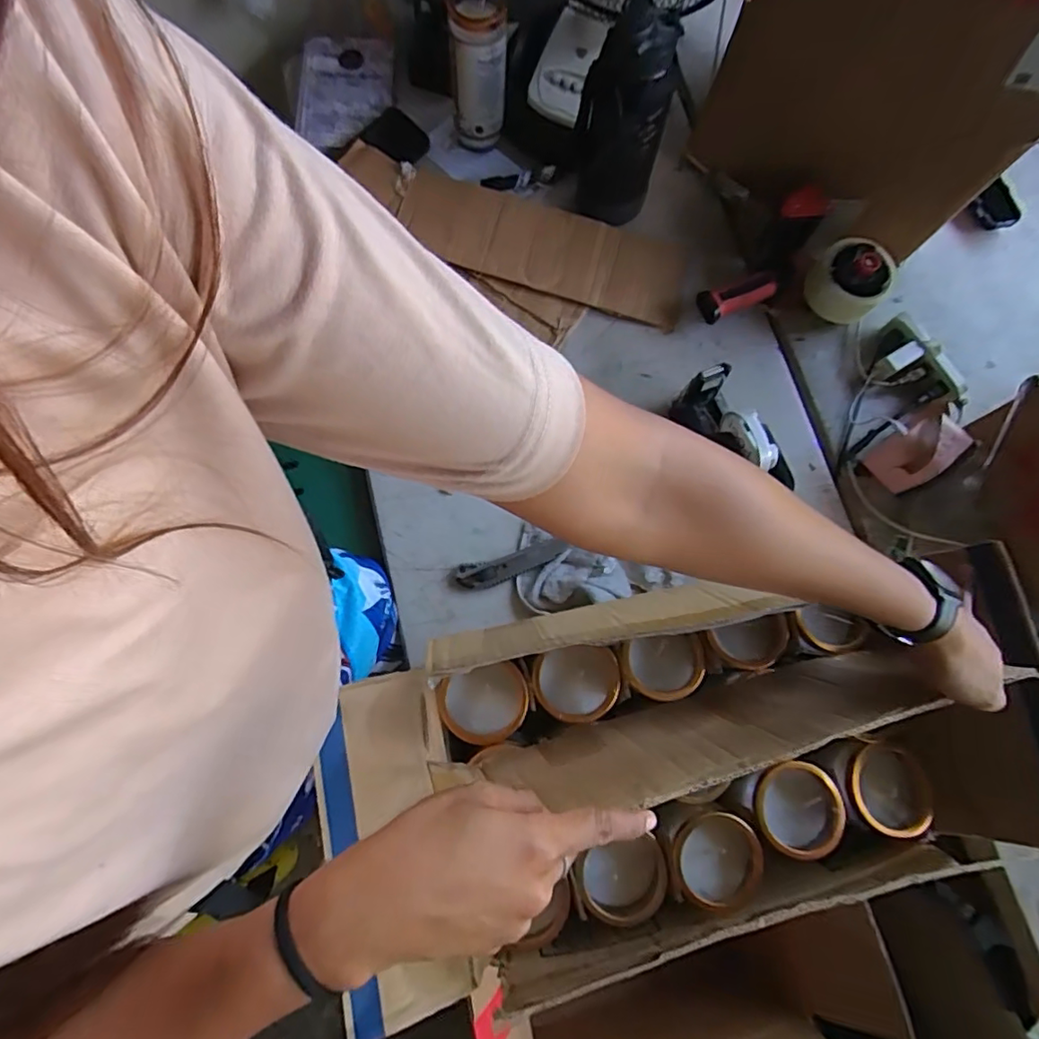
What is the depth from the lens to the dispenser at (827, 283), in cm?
76.8
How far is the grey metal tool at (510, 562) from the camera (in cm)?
68.9
